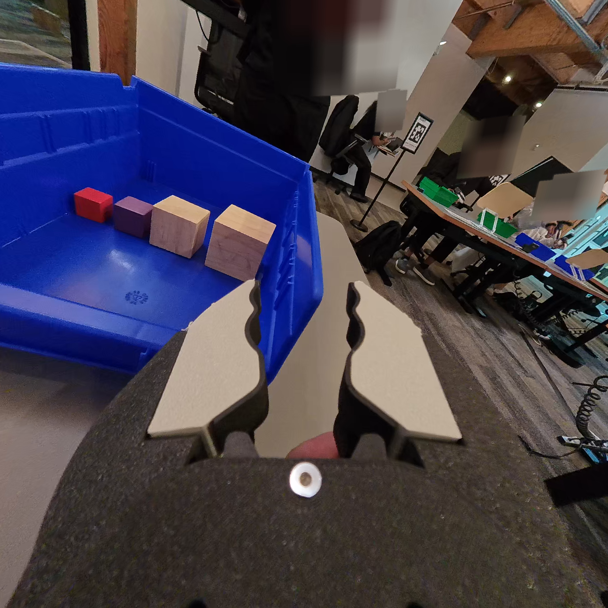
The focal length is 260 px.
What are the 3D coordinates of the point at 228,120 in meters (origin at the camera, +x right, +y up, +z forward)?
(-0.638, 1.554, 2.164)

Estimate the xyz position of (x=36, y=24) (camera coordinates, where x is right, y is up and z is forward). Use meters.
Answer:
(-3.485, 3.646, 3.328)

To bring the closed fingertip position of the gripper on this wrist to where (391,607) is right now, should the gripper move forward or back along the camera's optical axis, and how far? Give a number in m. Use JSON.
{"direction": "back", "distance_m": 0.107}

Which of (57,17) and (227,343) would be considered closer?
(227,343)

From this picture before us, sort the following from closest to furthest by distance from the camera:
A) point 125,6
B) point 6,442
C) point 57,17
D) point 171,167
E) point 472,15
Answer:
point 6,442
point 171,167
point 125,6
point 57,17
point 472,15

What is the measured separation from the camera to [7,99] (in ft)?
0.536

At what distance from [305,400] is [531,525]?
16.0 centimetres

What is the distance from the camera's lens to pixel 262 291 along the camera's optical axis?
24.5 centimetres

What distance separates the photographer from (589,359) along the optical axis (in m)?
3.170

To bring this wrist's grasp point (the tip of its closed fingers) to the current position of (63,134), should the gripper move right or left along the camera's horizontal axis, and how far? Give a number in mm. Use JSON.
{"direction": "left", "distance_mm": 198}

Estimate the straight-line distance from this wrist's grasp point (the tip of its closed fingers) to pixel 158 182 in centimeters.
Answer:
31.2

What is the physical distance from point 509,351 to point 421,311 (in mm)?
960

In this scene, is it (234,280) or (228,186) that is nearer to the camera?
(234,280)

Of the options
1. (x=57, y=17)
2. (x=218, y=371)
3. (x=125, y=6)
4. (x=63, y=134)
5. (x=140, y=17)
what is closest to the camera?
(x=218, y=371)

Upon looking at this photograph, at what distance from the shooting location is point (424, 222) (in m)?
2.132

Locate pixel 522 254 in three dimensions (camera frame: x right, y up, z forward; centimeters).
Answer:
(171.3, 39.2, 200.4)

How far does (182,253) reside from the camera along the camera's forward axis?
0.827 ft

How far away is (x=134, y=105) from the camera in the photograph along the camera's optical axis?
283mm

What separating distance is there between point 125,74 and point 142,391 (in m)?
2.847

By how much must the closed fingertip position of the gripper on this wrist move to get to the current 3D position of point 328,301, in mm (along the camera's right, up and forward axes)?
(29, -7, 169)

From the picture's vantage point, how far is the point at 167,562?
3.9 cm

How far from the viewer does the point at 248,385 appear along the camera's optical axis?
7.2 centimetres

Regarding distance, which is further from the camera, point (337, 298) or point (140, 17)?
point (140, 17)

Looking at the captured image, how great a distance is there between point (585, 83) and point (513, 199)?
5.340 meters

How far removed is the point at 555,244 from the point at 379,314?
3331 millimetres

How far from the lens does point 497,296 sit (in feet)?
10.616

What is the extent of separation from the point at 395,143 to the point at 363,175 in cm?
63.9
